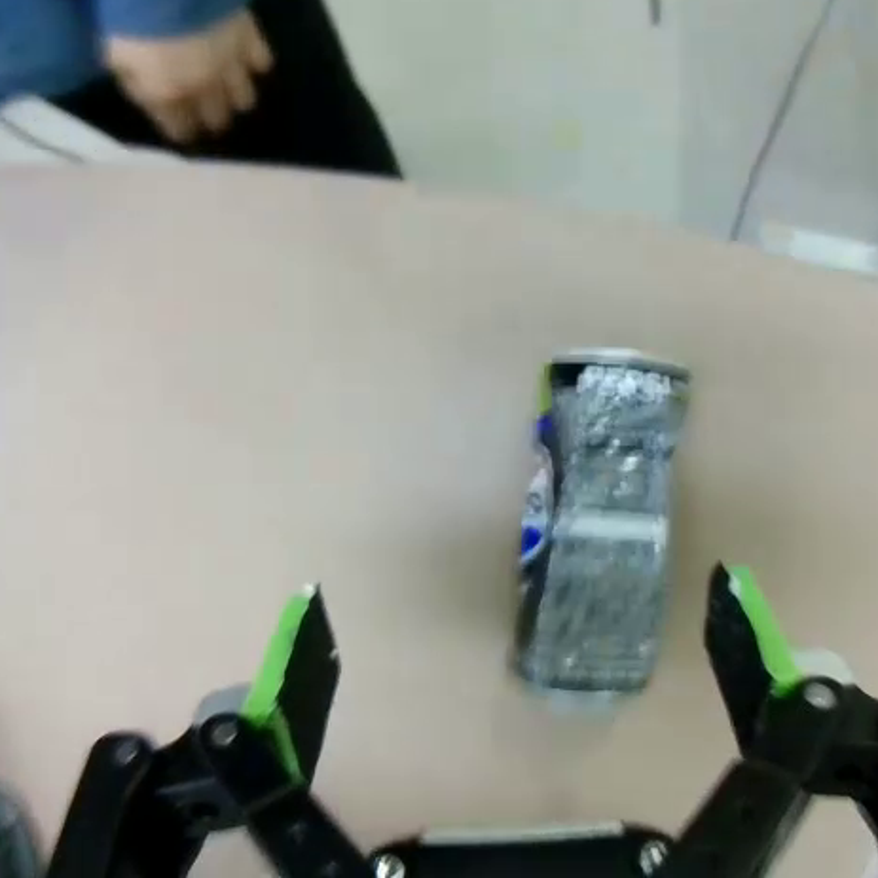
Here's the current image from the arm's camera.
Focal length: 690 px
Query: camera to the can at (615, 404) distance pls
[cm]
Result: 20.7 centimeters
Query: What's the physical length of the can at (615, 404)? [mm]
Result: 107 millimeters
